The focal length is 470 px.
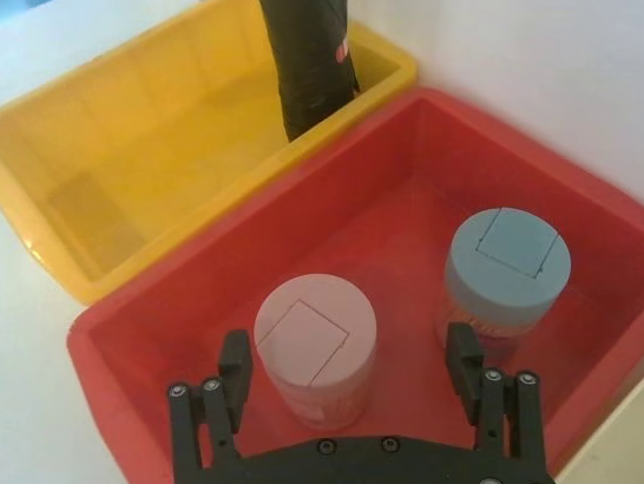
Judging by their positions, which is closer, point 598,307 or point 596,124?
point 596,124

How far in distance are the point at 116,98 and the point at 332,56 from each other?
17.4 cm

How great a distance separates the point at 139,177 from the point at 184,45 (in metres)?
0.105

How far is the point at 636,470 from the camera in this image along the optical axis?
0.211 meters

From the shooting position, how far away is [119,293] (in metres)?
0.217

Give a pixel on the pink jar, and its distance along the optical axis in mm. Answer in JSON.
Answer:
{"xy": [314, 346], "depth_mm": 180}

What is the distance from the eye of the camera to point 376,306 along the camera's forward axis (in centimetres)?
27.3

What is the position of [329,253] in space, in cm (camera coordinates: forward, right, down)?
(29.5, 0.5, 0.7)

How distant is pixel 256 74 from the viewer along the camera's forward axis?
1.317ft

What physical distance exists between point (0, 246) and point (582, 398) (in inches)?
14.21

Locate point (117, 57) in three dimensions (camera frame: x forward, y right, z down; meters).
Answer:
(0.325, -0.142, -0.128)

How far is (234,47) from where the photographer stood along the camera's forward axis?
0.381m

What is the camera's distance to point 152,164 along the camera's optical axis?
35.6cm

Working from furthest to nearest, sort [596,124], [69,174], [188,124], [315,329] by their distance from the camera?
[188,124] → [69,174] → [596,124] → [315,329]

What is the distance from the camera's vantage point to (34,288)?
0.303m

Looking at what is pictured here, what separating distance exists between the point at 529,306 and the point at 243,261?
14.5 centimetres

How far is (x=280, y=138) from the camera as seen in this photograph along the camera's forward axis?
1.181 ft

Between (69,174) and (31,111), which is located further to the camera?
(69,174)
